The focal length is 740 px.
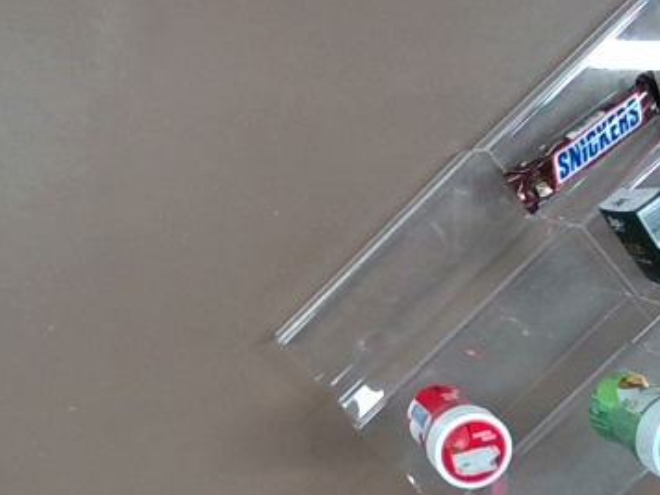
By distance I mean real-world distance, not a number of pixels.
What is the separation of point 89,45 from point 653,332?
509 millimetres

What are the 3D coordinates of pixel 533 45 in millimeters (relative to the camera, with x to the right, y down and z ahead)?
(162, -161, 627)

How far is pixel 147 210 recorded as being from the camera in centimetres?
60.2

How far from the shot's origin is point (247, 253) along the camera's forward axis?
2.011ft

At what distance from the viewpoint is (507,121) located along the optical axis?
625 mm

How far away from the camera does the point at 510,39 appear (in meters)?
0.625

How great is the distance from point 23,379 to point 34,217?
0.450 ft

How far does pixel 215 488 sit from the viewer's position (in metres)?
0.620

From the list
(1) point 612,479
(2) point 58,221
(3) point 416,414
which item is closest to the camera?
(3) point 416,414

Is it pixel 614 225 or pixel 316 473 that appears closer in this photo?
pixel 614 225

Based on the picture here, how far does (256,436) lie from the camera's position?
2.034 feet

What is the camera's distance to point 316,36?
608 mm

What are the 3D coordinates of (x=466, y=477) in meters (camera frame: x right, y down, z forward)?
(0.083, 0.140, 0.443)

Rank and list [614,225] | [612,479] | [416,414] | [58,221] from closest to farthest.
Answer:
1. [416,414]
2. [614,225]
3. [58,221]
4. [612,479]

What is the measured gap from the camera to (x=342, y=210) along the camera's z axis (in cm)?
61.9

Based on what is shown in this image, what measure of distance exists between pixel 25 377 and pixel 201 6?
337 millimetres

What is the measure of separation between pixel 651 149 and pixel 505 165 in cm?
11.6

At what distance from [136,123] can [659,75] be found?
0.421 m

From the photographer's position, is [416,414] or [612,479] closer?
[416,414]

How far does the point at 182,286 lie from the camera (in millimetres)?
609

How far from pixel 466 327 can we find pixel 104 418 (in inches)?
12.51

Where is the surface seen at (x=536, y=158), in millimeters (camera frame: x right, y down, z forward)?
(155, -66, 577)

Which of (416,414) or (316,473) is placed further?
(316,473)
